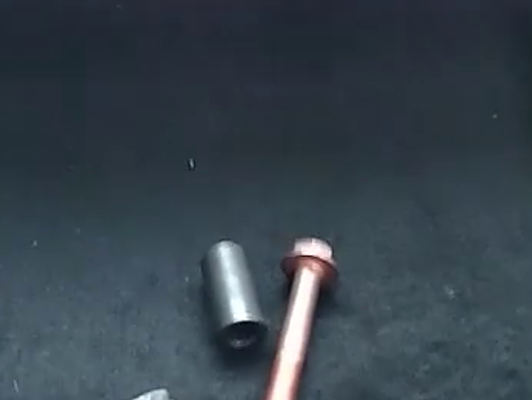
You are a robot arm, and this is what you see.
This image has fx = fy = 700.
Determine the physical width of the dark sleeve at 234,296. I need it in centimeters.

1.8 cm

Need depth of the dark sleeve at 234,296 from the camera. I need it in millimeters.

234 mm

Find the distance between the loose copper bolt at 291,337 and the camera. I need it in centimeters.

23.4 cm

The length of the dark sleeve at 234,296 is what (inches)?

1.5 in

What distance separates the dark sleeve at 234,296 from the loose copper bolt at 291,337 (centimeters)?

2.4 cm

